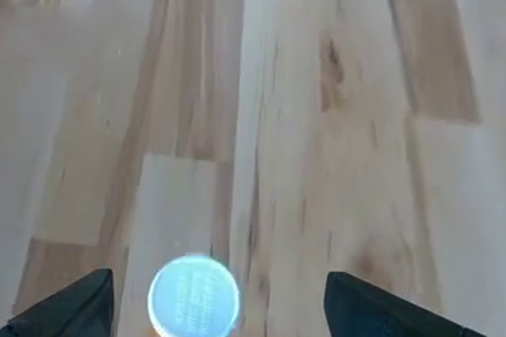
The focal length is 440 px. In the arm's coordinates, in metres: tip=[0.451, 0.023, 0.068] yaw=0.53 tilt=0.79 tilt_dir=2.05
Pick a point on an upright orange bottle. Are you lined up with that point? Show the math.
Upright orange bottle: at (192, 305)
Going straight down, the gripper lands at: (220, 309)
Offset right in the image ≈ -0.008 m
Offset up in the image ≈ 0.001 m
Image right, in the arm's axes = (cos(yaw), sin(yaw)) = (cos(0.53), sin(0.53)) = (0.863, 0.506)
Image up, in the arm's axes = (-sin(yaw), cos(yaw)) = (-0.506, 0.863)
Move = offset right × image right + offset up × image up = -0.008 × (0.863, 0.506) + 0.001 × (-0.506, 0.863) = (-0.007, -0.003) m
New position = tip + move = (0.451, 0.023) + (-0.007, -0.003) = (0.444, 0.020) m
Distance to move = √((-0.007)² + (-0.003)²) = 0.008 m
Lined up (within 0.02 m)? 0.008 < 0.02, so yes
